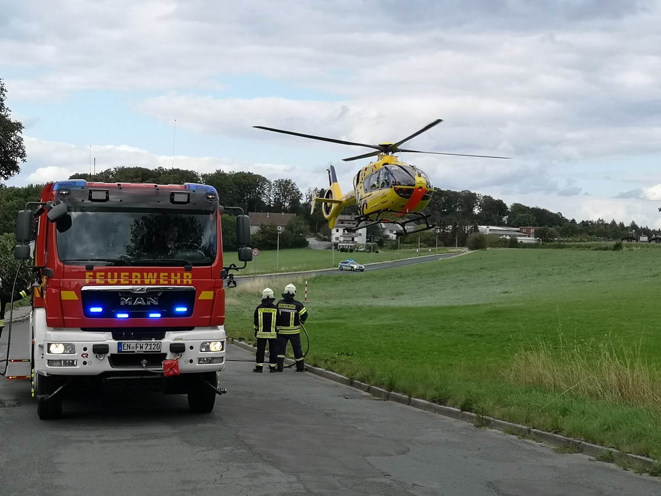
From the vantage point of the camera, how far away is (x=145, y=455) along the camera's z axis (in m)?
8.48

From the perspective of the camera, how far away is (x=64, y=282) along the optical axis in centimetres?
1013

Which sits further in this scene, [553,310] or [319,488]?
[553,310]

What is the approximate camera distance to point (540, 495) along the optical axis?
23.8 feet

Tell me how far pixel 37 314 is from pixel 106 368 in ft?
4.08

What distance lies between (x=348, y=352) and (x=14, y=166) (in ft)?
77.2

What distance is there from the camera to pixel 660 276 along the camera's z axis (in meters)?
56.7

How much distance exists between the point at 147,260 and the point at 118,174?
63.0 meters

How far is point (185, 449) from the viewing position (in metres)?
8.84

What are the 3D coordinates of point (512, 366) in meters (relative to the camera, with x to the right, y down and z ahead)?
(3.53, 2.30, 16.05)

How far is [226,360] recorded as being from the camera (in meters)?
21.1

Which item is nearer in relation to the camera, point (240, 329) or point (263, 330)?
point (263, 330)

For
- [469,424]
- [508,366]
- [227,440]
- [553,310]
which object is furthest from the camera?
[553,310]

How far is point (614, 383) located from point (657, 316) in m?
22.9

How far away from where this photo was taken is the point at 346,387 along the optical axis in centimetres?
1616

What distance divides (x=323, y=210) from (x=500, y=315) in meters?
9.99

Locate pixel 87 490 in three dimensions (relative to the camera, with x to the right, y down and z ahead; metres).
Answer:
(-2.03, 2.02, 6.91)

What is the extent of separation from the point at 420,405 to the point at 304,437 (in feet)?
12.5

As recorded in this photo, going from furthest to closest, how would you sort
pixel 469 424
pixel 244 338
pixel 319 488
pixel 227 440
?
1. pixel 244 338
2. pixel 469 424
3. pixel 227 440
4. pixel 319 488

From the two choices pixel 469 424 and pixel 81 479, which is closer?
pixel 81 479

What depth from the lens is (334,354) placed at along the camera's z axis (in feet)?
72.3

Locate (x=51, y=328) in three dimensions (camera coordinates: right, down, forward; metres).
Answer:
(-3.45, 1.00, 10.23)

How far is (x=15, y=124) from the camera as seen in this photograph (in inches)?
1519
